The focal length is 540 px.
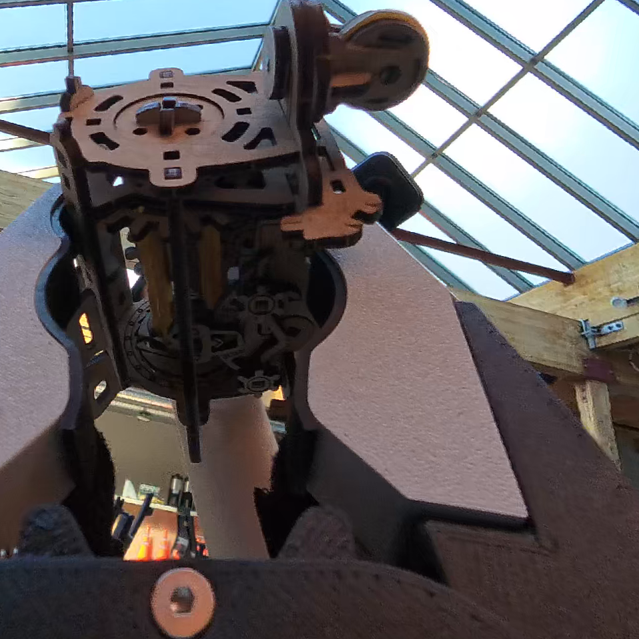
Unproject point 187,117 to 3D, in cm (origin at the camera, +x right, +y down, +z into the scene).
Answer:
(-2.8, -4.3, 10.6)

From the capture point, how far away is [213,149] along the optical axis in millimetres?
100

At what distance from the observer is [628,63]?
4537 mm

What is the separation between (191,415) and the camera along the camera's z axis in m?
0.138

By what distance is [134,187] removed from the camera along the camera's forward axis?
10.1 centimetres

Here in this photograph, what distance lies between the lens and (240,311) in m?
0.129

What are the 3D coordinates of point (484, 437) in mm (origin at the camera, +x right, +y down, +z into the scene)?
(20, 14, 79)

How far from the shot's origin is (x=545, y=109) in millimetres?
5126

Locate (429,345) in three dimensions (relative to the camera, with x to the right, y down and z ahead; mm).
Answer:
(16, 3, 90)

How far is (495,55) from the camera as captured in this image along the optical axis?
491.0 cm

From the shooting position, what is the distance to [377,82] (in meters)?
0.109

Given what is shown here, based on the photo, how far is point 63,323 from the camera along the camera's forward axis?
0.325 ft
